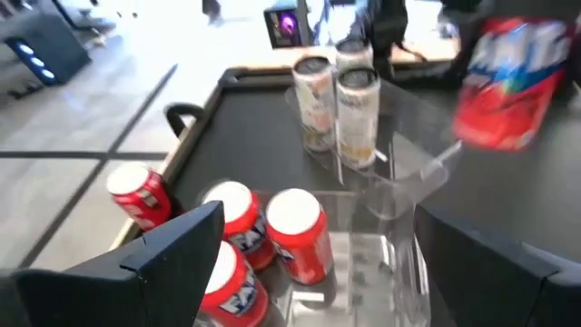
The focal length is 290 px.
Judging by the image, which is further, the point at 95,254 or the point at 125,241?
the point at 95,254

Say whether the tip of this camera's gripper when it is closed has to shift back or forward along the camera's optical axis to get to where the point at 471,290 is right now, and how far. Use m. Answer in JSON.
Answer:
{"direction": "back", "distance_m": 0.032}

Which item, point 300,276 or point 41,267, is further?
point 41,267

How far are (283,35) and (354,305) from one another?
1.981 meters

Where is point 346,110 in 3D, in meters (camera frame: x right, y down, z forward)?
(0.073, -0.077, 0.406)

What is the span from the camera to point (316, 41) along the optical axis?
2.173 m

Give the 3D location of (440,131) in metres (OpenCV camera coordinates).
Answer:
(0.239, -0.056, 0.474)

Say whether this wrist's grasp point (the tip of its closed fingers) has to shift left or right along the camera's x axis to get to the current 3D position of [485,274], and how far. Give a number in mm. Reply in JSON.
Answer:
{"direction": "right", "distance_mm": 38}

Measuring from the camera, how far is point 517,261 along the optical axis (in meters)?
0.064

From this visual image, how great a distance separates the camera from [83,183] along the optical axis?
5.713 feet

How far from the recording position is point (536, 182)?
0.424m

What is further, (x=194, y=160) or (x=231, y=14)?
(x=231, y=14)

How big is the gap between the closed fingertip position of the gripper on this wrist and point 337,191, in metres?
0.368

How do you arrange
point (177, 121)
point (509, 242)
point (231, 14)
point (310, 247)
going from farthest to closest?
point (231, 14) > point (177, 121) > point (310, 247) > point (509, 242)

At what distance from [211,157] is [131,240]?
0.200 metres

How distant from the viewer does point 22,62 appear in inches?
96.49

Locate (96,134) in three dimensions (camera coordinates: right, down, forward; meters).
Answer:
(-1.374, -0.218, 2.039)

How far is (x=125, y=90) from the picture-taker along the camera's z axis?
238.7 cm

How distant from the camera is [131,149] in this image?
1880 mm

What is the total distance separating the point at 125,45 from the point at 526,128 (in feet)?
11.594

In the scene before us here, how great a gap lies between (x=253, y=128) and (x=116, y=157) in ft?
5.312

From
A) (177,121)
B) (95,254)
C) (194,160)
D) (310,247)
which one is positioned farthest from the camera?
(95,254)

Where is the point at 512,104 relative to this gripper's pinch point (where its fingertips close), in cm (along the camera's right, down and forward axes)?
(16.6, -6.8, 12.4)

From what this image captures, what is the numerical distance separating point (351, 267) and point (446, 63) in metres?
0.492

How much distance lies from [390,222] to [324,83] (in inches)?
8.70

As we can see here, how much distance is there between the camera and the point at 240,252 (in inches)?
11.53

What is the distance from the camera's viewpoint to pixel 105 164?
71.72 inches
